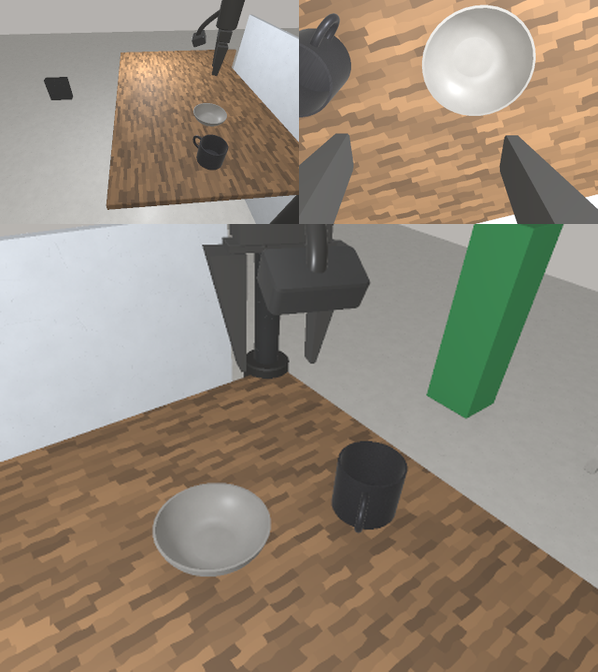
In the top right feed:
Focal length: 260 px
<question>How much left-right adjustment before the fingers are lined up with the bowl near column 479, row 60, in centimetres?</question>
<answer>Roughly 7.0 centimetres to the right.</answer>
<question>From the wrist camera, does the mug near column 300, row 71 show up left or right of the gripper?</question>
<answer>Left, I think.</answer>
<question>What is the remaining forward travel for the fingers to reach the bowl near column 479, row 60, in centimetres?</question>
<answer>That'd be 26.4 centimetres.</answer>
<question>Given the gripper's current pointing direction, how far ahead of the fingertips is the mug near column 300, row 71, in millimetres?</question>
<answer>Close to 261 millimetres.</answer>
